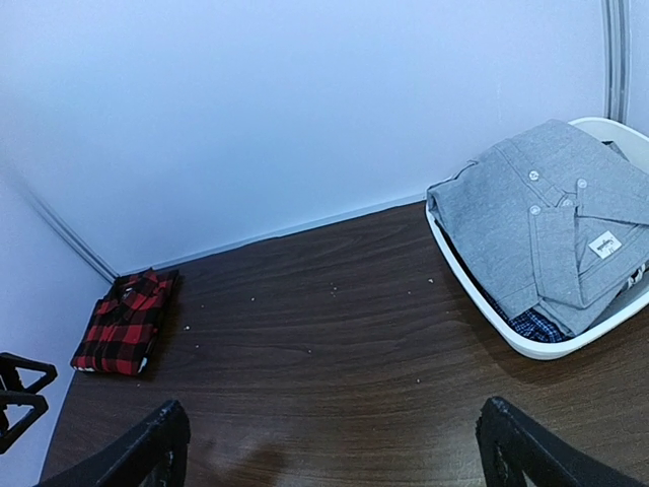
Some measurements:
Input: Give me the range from the camera to the folded grey collared shirt @ <547, 217>.
Output: ~31.6 cm
Input: Give me the range from the camera to the white basket @ <528, 346>.
Output: ~24.9 cm
Input: Give me the range from the camera to pixel <174, 150>.
Output: ~54.8 cm
Input: Give me the range from the camera to pixel <272, 283>.
Output: ~54.9 cm
Input: Give me the range from the camera to pixel <73, 451>.
Output: ~44.4 cm
